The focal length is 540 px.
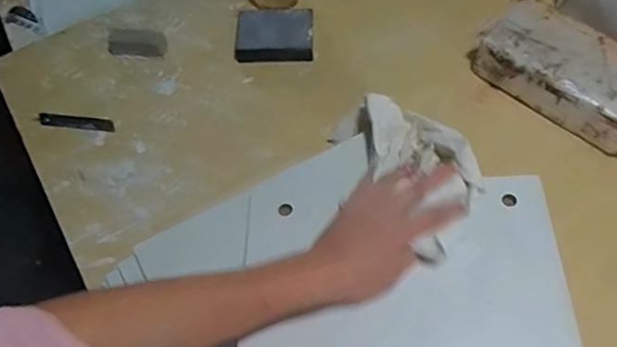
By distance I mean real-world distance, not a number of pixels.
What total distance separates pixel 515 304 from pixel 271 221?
0.862ft

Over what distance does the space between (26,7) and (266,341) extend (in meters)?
0.627

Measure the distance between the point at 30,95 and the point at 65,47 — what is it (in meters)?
0.079

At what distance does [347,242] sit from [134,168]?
0.322 m

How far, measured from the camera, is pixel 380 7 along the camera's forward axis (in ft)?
2.441

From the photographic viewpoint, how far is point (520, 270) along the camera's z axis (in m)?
0.504

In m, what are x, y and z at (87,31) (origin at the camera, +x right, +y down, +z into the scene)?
(-0.295, -0.189, 0.754)

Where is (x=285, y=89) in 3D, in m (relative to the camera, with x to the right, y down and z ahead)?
(-0.028, -0.105, 0.695)

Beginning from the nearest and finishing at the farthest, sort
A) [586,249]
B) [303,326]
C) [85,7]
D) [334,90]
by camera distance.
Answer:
[303,326] < [586,249] < [334,90] < [85,7]

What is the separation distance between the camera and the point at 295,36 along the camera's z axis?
71.9cm

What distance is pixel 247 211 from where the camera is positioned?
57.5cm

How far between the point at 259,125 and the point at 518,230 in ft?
1.087

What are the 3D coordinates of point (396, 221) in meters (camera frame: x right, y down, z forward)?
(0.078, 0.043, 0.471)

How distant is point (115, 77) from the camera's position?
0.728 meters

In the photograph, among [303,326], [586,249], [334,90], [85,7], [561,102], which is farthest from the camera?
[85,7]

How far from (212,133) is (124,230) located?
0.152 metres

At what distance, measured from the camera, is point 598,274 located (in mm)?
547

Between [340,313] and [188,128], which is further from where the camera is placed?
[188,128]

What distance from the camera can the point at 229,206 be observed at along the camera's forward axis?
0.573 metres

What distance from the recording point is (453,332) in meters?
0.502

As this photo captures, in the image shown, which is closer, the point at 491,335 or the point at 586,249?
the point at 491,335

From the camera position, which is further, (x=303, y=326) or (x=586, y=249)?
(x=586, y=249)

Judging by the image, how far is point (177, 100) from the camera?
2.302 feet
